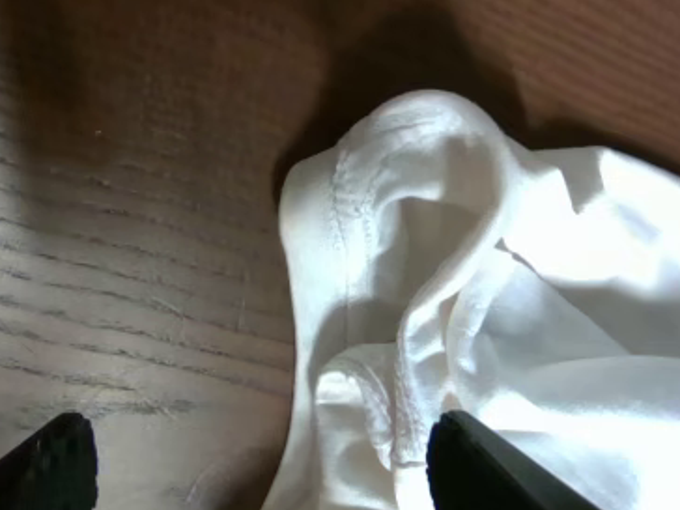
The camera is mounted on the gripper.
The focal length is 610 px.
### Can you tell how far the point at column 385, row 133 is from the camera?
13.5 cm

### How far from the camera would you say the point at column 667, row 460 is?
16.6 cm

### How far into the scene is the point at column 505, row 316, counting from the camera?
15.9 cm

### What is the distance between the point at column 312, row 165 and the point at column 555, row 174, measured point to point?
6.0 cm

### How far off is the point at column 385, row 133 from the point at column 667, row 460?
11.1 cm

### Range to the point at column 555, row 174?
15.5 cm

